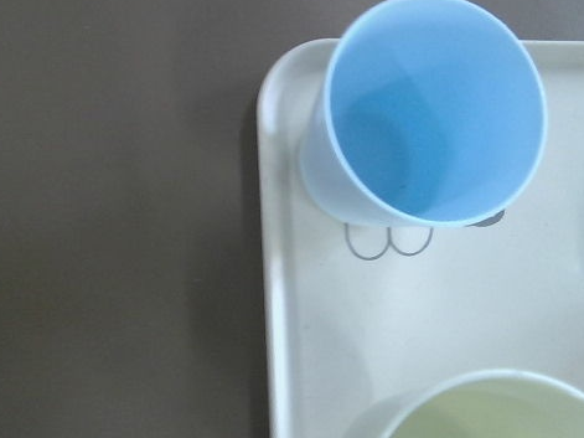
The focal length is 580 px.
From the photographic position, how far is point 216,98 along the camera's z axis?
251 mm

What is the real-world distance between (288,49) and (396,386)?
0.16 meters

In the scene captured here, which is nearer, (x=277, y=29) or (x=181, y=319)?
(x=181, y=319)

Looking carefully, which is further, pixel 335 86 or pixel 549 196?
pixel 549 196

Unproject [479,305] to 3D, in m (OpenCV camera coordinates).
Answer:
(0.084, 0.039, 0.259)

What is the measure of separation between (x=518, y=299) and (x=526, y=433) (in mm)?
79

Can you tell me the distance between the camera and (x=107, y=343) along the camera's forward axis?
0.23 metres

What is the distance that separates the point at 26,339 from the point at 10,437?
1.39 inches

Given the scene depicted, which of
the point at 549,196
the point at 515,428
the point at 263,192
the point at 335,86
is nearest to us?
the point at 515,428

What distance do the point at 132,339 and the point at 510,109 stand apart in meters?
0.17

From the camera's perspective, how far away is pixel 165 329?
234 mm

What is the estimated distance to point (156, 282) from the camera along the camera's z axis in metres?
0.24

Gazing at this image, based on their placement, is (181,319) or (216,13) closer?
(181,319)

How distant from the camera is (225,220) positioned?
0.802 ft

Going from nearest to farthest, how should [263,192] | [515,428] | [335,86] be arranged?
[515,428], [335,86], [263,192]

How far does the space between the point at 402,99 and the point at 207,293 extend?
114 mm

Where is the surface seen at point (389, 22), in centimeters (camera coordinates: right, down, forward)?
(3.3, -6.7, 19.4)

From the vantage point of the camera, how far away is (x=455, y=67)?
0.687 ft

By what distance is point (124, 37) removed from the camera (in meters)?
0.25

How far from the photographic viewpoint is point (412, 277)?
25.5cm

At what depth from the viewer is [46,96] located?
0.24 meters

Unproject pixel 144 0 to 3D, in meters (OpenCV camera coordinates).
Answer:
(-0.065, -0.096, 0.251)

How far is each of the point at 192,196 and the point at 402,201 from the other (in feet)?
0.30
